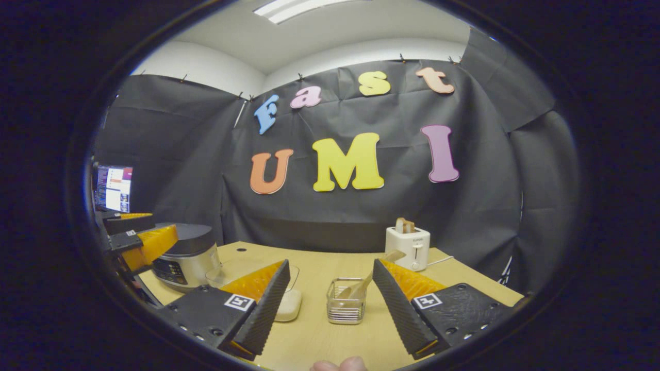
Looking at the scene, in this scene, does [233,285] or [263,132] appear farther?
[263,132]

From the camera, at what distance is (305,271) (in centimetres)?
56.9

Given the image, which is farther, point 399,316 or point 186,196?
point 186,196

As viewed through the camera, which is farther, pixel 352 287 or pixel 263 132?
pixel 263 132

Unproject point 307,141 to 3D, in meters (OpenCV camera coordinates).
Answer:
(-0.124, -0.397, 0.938)

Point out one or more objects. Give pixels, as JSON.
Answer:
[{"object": "toaster", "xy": [407, 249]}]

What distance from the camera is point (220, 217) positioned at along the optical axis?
1.14 metres

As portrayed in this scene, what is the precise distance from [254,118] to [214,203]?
34.02 inches

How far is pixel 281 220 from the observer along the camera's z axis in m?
0.91

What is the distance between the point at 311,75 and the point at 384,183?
3.962ft

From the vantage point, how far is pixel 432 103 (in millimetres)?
632

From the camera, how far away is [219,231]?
1104mm

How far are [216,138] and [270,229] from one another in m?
1.01

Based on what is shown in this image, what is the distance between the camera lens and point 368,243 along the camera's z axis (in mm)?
748

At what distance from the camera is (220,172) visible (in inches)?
46.32

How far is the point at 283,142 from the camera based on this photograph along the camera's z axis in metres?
1.02

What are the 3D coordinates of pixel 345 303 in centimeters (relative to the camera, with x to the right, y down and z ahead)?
(2.9, 20.0, 23.9)

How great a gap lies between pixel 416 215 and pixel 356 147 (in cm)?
46.4
